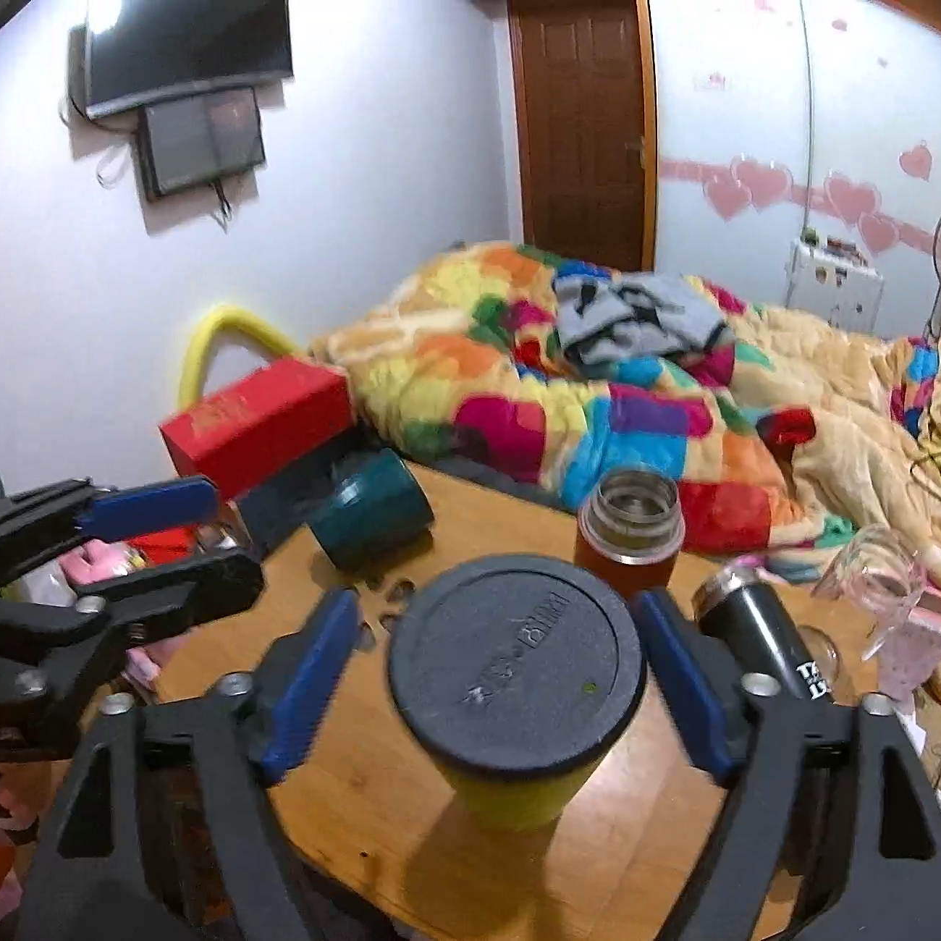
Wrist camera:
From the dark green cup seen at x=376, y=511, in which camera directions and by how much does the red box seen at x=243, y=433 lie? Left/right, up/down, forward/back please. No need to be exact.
Left: 241mm / up: 85mm / forward: 195mm.
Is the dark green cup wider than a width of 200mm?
No.
